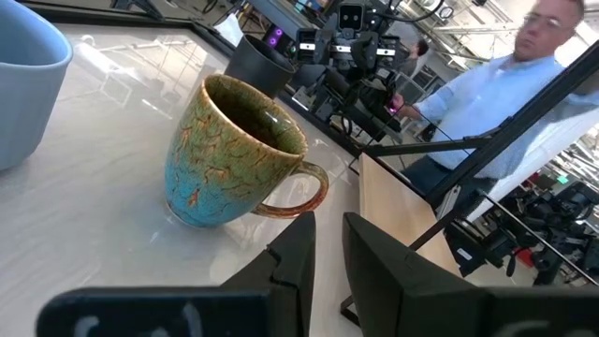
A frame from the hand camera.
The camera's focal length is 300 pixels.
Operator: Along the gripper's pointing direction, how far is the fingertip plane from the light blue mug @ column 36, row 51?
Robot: 5.1 in.
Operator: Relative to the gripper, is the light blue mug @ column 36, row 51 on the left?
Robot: Yes.
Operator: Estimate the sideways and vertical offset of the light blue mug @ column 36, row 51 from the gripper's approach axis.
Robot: 7.7 in to the left / 2.5 in up.
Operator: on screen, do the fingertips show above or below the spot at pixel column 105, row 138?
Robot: Below.
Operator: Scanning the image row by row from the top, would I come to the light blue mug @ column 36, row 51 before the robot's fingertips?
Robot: Yes.
